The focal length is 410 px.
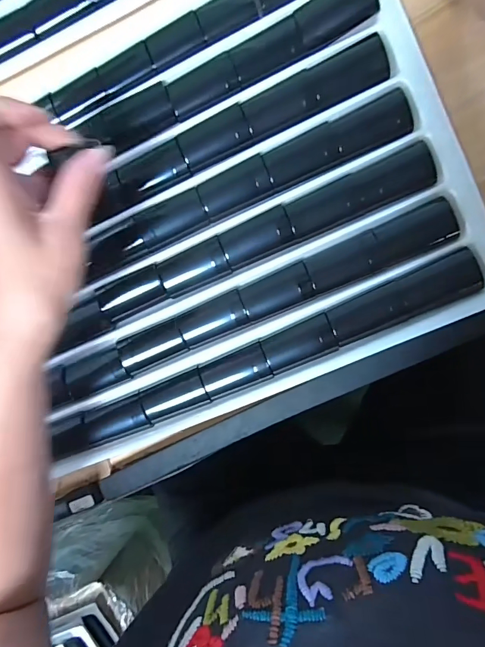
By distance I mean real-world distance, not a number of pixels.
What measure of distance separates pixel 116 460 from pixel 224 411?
12.2 cm

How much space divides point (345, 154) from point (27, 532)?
372mm

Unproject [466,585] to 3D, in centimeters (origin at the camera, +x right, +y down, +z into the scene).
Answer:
(11.5, 13.7, 20.1)

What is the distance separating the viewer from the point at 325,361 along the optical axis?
0.335 metres

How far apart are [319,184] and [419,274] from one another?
106 mm

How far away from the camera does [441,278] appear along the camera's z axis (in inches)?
12.77

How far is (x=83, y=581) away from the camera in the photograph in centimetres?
61.0

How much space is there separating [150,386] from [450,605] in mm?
258

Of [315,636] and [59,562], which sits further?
[59,562]

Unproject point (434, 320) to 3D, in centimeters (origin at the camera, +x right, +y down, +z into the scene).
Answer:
(14.9, 0.1, 32.4)

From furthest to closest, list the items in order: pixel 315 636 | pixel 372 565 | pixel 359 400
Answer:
pixel 359 400
pixel 372 565
pixel 315 636

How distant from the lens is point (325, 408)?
1.704ft

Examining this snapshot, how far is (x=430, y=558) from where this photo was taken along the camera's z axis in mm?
219

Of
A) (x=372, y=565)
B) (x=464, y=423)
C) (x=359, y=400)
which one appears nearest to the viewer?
(x=372, y=565)

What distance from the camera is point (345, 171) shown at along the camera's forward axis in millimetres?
338

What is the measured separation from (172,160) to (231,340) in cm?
15.7

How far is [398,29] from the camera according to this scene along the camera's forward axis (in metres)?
0.340

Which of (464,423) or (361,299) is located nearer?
(361,299)

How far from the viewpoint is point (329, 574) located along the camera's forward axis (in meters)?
0.229

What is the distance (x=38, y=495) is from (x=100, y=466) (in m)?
0.085

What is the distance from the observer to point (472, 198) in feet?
1.060

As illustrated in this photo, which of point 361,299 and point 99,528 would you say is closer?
point 361,299

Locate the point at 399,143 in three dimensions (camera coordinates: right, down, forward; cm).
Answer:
(12.1, -13.5, 33.6)
